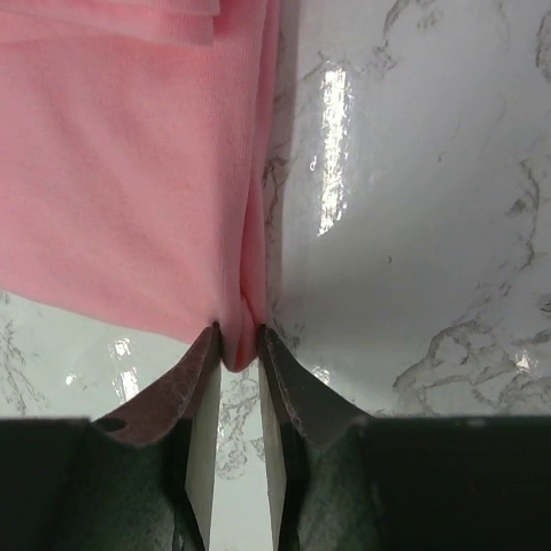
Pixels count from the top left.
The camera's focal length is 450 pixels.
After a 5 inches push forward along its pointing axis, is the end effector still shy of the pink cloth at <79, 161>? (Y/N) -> N
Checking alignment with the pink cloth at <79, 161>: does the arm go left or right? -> left
